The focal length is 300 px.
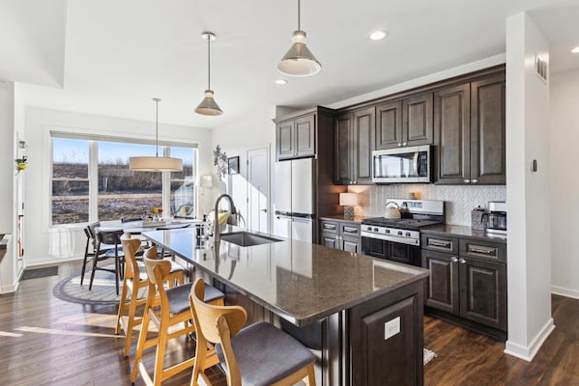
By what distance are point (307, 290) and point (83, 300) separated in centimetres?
351

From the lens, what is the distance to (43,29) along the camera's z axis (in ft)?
9.17

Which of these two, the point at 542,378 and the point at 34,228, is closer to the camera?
the point at 542,378

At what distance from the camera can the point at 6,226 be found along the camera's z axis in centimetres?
390

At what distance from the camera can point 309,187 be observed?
13.9ft

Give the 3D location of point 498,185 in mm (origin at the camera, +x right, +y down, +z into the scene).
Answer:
(2060, -72, 2954)

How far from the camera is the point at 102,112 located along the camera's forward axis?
568 centimetres

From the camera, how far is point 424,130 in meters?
3.35

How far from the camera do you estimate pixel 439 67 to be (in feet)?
11.1

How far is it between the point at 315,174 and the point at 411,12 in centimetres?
229

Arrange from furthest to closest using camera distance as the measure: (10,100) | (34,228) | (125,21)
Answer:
(34,228), (10,100), (125,21)

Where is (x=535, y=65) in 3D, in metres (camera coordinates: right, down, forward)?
(2.06, -1.07, 2.49)

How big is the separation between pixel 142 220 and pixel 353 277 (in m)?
4.45

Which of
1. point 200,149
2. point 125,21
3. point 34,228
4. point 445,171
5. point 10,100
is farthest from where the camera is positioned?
point 200,149

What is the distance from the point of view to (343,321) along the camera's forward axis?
49.6 inches

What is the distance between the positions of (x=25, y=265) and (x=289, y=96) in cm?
513

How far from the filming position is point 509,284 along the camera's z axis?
2.42 m

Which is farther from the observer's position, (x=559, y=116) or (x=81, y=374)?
(x=559, y=116)

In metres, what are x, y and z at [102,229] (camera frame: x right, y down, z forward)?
(-2.41, 0.47, 3.99)

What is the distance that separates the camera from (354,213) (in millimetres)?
4423

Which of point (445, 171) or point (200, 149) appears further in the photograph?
point (200, 149)

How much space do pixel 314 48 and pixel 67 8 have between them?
6.65 feet

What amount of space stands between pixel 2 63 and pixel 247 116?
343cm
